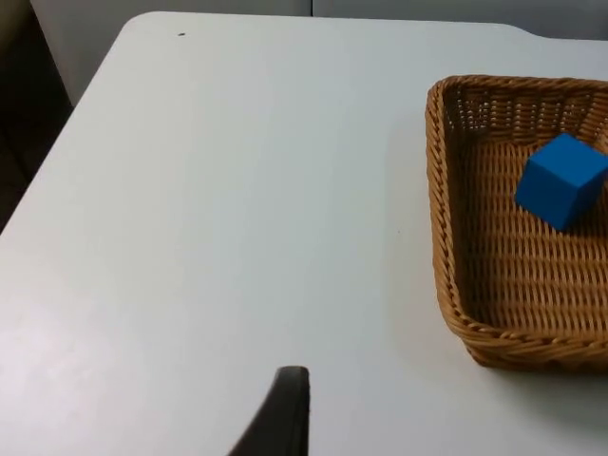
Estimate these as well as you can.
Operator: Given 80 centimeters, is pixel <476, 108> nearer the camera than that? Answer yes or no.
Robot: Yes
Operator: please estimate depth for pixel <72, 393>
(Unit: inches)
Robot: 17 inches
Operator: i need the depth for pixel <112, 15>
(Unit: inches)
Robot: 35 inches
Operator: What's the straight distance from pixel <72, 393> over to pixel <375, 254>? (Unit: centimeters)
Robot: 26 centimeters
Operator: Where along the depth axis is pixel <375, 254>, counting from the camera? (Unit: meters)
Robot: 0.51 meters
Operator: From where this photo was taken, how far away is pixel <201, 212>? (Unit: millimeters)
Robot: 548 millimeters
